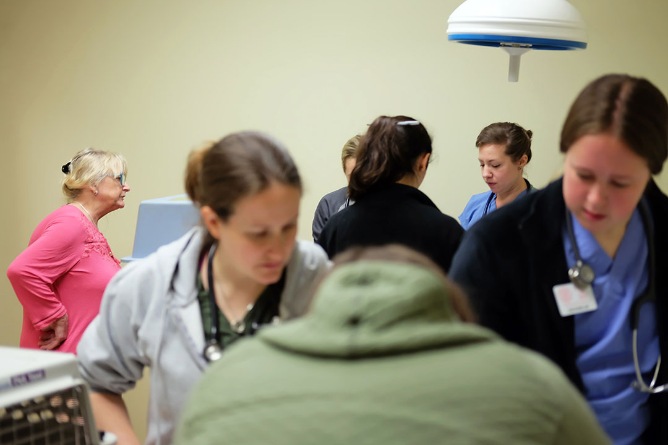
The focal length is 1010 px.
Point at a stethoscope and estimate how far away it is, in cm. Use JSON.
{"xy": [647, 295], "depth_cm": 241.2}
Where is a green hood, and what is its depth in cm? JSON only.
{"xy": [376, 314], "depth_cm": 152.5}
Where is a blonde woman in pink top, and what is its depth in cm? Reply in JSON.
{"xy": [71, 254], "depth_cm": 418.4}
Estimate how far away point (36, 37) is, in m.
5.907
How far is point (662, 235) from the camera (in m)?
2.483
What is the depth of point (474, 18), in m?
2.841
